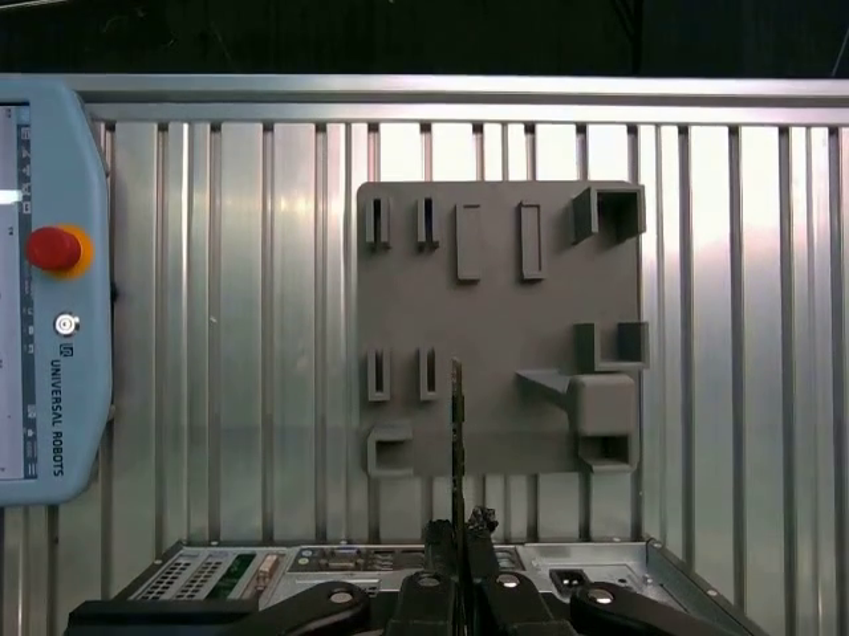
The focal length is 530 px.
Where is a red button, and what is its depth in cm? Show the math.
Location: (55, 251)
Endpoints: (54, 227), (54, 270)
Span in the image = 270 - 227 = 43 px
Physical span ≈ 2.8 cm
Distance from the camera = focal length · physical span / span in the image = 530 · 2.8 / 43 = 34.5 cm
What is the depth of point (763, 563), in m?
0.395
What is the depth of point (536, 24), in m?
1.171
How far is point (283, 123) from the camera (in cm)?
39.1
